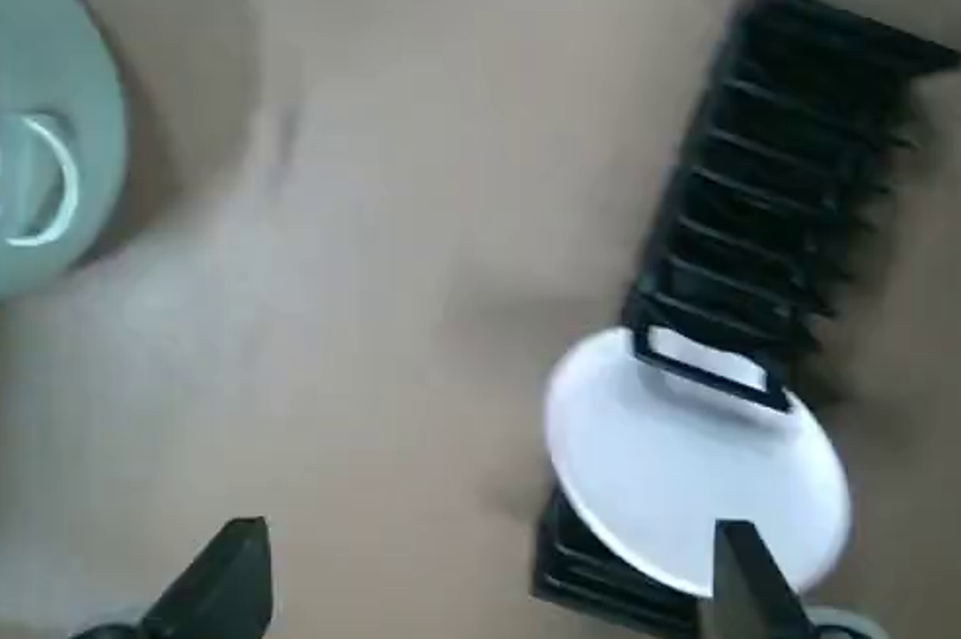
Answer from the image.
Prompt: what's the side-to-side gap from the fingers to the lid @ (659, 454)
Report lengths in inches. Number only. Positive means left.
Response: -3.1

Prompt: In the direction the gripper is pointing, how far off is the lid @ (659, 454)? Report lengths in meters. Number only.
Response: 0.283

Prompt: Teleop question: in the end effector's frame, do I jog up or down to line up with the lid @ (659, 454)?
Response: down

